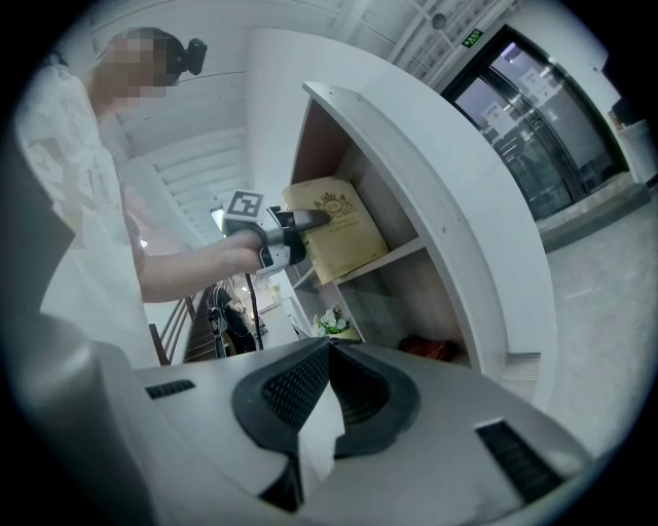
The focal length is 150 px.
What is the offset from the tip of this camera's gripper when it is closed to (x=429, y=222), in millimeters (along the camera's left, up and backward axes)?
(-110, 92, -35)

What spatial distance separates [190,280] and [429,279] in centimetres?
43.2

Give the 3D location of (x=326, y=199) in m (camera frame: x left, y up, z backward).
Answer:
(0.007, 0.136, -0.336)

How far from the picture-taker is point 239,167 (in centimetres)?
177.5

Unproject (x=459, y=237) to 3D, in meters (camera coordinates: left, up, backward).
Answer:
(-0.166, 0.029, -0.164)

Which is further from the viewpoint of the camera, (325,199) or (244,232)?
(325,199)

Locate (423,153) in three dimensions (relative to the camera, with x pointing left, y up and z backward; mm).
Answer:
(-164, 187, -215)

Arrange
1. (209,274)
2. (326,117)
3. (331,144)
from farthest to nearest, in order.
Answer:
(331,144) > (326,117) > (209,274)

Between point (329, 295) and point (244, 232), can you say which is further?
point (329, 295)

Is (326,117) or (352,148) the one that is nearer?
(326,117)

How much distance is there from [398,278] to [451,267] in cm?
23.8

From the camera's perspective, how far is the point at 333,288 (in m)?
0.725

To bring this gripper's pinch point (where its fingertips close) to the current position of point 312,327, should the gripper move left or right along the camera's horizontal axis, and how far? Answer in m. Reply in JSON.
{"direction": "left", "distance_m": 0.094}

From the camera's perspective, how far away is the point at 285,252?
26.1 centimetres

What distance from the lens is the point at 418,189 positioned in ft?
0.517

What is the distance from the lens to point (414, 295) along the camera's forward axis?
13.19 inches

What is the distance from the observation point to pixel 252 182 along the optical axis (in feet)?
5.693

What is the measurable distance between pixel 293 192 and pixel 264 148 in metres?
0.917

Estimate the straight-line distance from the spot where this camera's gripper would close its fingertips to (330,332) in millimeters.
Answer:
528

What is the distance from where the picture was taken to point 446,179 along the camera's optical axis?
0.666ft

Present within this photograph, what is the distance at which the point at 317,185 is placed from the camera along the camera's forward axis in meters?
0.341

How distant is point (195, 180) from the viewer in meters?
1.550

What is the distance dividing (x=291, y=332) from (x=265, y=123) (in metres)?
2.032

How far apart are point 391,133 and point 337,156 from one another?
0.180 m

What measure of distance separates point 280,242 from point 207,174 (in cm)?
230.2

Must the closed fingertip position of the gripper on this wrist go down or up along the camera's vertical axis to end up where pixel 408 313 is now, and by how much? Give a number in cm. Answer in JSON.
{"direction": "down", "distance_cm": 8.7}

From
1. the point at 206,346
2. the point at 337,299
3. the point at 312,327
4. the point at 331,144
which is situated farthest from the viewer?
the point at 206,346
